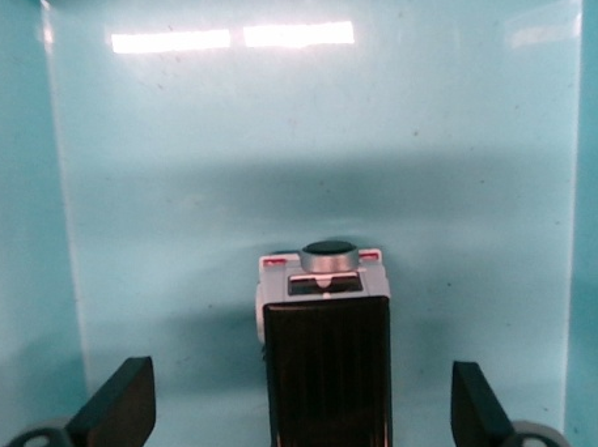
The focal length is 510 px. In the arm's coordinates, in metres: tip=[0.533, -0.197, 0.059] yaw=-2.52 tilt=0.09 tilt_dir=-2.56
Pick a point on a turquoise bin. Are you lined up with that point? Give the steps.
Turquoise bin: pixel (484, 77)
Going straight down, the gripper lands at: (306, 363)
Gap right in the image ≈ 0.079 m
Gap up in the image ≈ 0.100 m
Image right, in the arm's axes = (cos(yaw), sin(yaw)) = (cos(-2.52), sin(-2.52)) = (-0.813, -0.582)
Image up, in the arm's axes = (-sin(yaw), cos(yaw)) = (0.582, -0.813)
Move = gap right × image right + gap up × image up = 0.079 × (-0.813, -0.582) + 0.100 × (0.582, -0.813) = (-0.006, -0.127) m
New position = tip + move = (0.533, -0.197) + (-0.006, -0.127) = (0.527, -0.324) m
Distance to move = √((-0.006)² + (-0.127)²) = 0.127 m
Lined up (within 0.02 m)? 0.127 ≥ 0.02, so no
